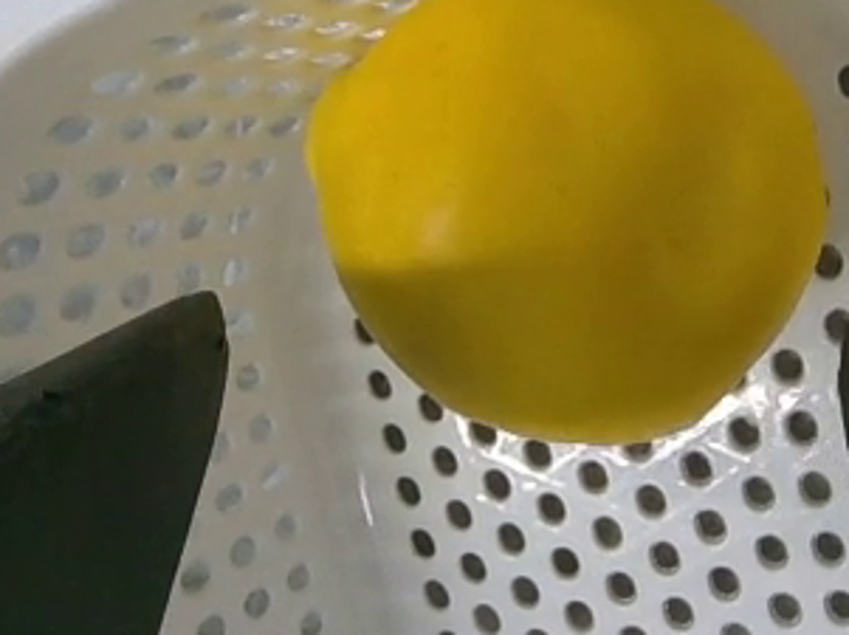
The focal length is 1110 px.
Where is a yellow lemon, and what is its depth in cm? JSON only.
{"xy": [571, 184], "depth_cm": 13.7}
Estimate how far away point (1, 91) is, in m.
0.146
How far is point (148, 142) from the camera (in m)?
0.181
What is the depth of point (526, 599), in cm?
22.9
